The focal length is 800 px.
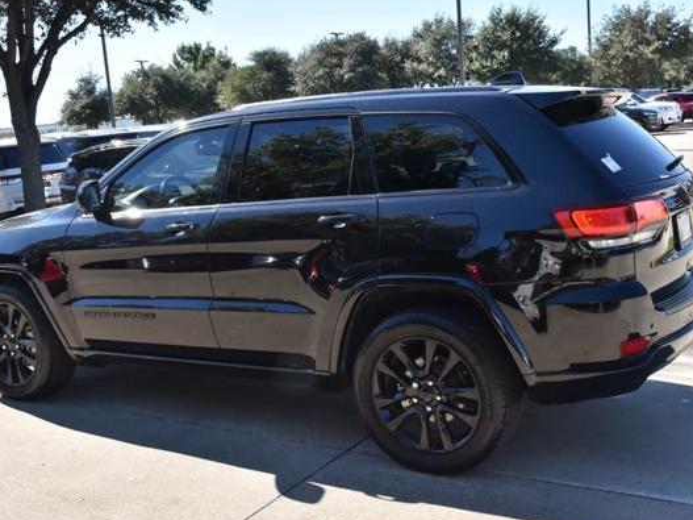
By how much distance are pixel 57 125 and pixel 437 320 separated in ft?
212

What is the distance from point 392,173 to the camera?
4.01 meters

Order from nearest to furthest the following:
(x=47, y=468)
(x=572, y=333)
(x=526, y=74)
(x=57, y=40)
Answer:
1. (x=572, y=333)
2. (x=47, y=468)
3. (x=57, y=40)
4. (x=526, y=74)

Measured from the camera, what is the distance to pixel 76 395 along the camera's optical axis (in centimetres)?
552

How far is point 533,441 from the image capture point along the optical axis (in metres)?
4.32

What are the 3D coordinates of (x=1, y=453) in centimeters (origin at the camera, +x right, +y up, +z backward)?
(-198, -111, -453)

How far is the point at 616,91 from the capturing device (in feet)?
13.9

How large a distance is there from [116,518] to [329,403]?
1.71 meters

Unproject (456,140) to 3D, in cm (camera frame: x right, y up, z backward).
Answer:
(53, 58, -388)

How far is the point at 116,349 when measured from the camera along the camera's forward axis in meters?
4.94

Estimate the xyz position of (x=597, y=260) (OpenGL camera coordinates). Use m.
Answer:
(1.09, 0.00, -3.49)

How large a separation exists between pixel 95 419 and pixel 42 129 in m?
67.6

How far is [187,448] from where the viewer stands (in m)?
4.50

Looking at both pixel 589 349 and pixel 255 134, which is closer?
pixel 589 349

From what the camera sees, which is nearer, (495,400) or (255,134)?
(495,400)

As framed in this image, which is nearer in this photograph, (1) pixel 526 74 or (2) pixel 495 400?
(2) pixel 495 400

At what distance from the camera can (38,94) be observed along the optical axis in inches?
584

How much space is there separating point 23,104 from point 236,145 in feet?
37.5

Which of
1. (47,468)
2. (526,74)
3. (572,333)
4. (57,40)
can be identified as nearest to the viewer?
(572,333)

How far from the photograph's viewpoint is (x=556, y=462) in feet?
13.3

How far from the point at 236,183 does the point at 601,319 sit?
2.08 meters

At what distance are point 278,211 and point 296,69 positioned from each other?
47.3 meters

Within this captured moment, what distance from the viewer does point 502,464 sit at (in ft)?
13.4
